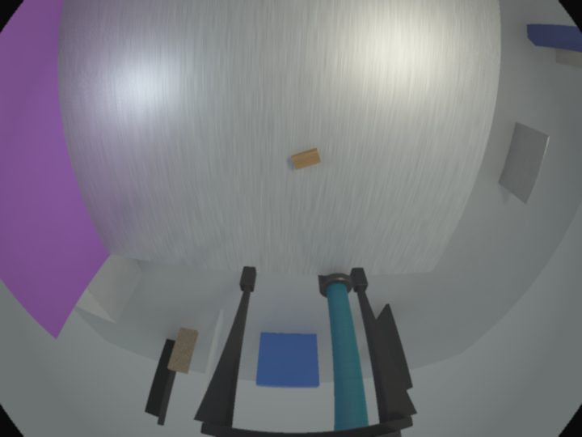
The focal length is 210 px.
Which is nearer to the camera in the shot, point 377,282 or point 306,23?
point 306,23

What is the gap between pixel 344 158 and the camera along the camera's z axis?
36.4 centimetres

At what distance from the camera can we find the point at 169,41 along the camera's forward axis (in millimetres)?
237

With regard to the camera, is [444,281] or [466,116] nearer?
[466,116]

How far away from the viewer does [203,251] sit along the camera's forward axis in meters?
0.492

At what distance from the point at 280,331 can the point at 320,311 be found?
1.794ft

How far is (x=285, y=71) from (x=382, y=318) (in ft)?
6.798

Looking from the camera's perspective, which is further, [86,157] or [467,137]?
[86,157]

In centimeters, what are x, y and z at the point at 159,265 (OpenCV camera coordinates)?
(-107.3, 38.6, 149.7)

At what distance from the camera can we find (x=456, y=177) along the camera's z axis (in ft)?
1.219

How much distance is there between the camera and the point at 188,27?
0.747 ft

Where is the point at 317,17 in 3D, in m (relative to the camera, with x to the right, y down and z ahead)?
(0.041, -0.313, 0.228)

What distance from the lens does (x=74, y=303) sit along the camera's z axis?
0.346 m

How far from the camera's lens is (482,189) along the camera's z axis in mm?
1077

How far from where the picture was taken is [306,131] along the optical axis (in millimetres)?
339

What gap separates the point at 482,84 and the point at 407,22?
8.16 inches

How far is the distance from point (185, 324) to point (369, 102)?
8.601ft
